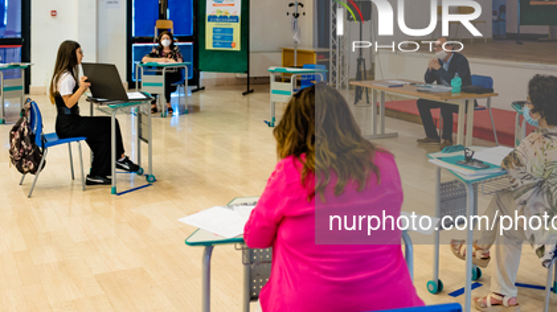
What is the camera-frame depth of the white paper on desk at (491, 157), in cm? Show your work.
Opposite edges: (473, 156), (513, 148)
True size across the line of sight ≈ 18.5 cm
Size in the image = √((513 - 473)² + (156 - 148)²) = 41 px
Focal length ≈ 650 px
Distance from the camera = focal length × true size / size in the image = 650 × 18.5 / 41 = 293.3 cm
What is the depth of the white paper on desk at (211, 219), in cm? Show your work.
Opposite edges: (178, 219), (248, 218)
True size across the line of sight ≈ 24.9 cm
Size in the image = √((248 - 178)² + (219 - 218)²) = 70 px
Distance from the camera = focal length × true size / size in the image = 650 × 24.9 / 70 = 231.2 cm
